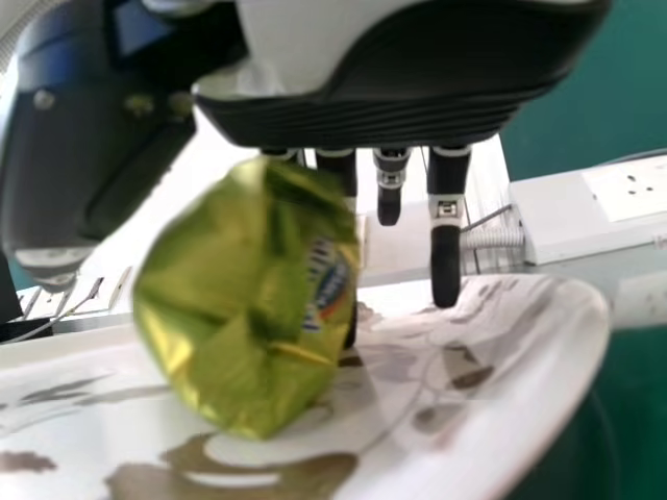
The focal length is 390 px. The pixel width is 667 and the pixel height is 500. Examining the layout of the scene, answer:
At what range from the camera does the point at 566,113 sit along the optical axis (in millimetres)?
461

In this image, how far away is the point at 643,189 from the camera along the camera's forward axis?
0.358m

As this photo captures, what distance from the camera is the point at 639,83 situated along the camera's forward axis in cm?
42.1

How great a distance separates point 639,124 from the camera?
0.426 m

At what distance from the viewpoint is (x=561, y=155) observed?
46.8 cm

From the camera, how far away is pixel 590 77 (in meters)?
0.445
